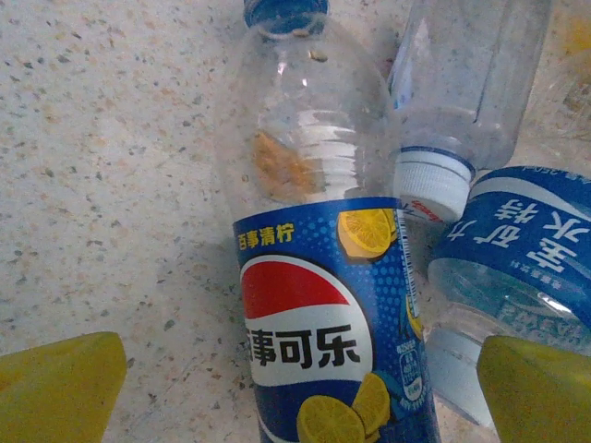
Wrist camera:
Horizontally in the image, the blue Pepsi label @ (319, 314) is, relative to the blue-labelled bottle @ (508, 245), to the left.
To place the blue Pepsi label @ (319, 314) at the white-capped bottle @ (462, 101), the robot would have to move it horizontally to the right in the image.
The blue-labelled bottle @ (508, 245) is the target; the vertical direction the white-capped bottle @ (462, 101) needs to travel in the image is down.
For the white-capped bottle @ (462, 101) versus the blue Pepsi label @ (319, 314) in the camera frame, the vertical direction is up.
